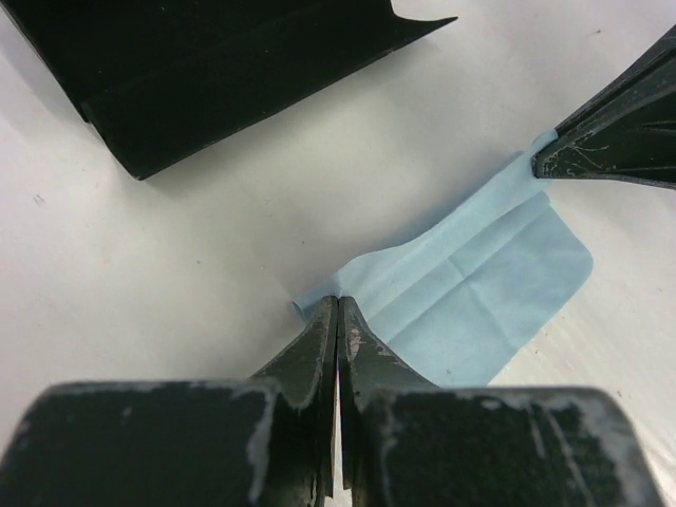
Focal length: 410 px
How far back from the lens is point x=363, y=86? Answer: About 20.3 cm from the camera.
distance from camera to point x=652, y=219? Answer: 22.4 cm.
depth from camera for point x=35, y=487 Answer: That's 2.9 cm.
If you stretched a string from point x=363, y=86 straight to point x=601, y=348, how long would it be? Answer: It comes to 17.0 cm.
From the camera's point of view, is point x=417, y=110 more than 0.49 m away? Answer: No
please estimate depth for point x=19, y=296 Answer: Looks like 14.3 cm.
